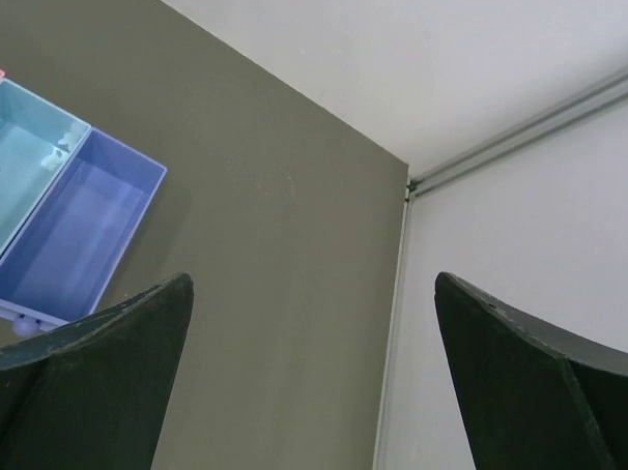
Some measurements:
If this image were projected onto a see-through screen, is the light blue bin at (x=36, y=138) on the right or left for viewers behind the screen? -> right
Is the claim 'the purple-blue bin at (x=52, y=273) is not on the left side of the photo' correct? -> no
